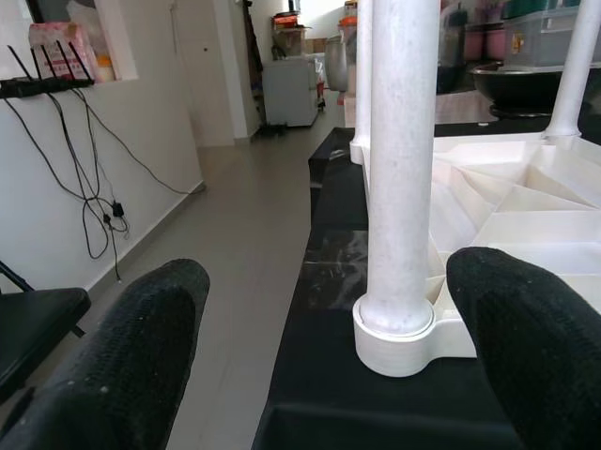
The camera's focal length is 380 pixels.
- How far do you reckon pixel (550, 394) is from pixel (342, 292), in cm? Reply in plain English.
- A string stretched from pixel (550, 394) to pixel (342, 292) would measure 27.8 cm.
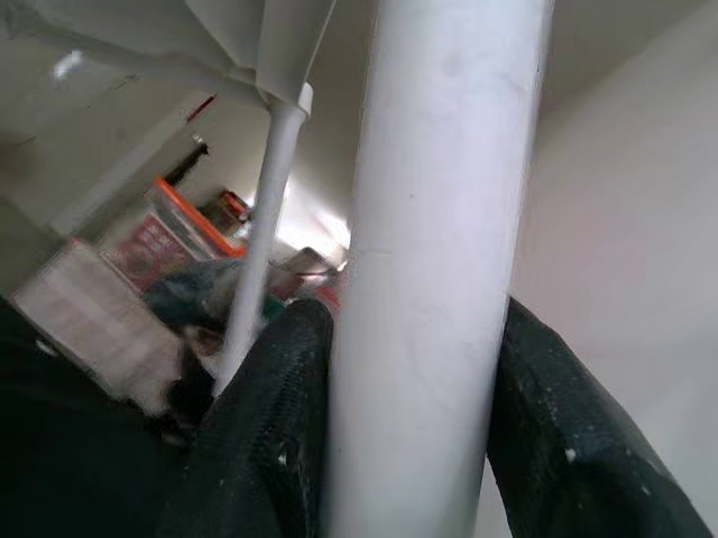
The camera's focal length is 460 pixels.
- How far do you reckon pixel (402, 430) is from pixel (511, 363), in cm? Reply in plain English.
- A string stretched from pixel (402, 430) to pixel (511, 363) would measure 2.0 cm.
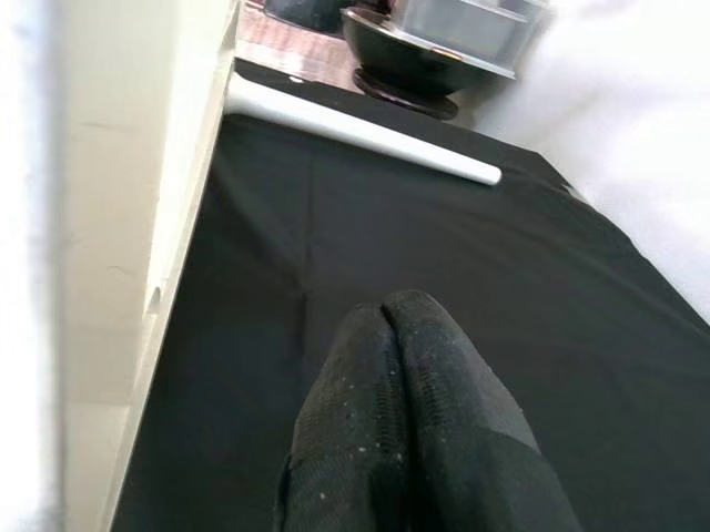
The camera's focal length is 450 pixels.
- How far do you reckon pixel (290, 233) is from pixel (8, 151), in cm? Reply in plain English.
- A string stretched from pixel (290, 233) to pixel (8, 151) would measure 30.6 cm.
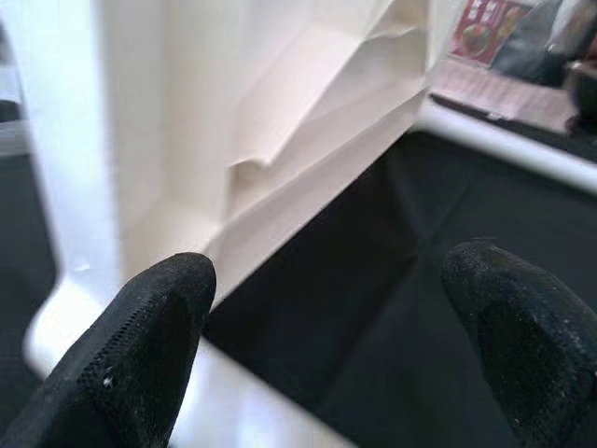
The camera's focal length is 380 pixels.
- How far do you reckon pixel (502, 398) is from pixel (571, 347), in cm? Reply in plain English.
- A string stretched from pixel (502, 398) to pixel (571, 347) would measure 2.2 cm.
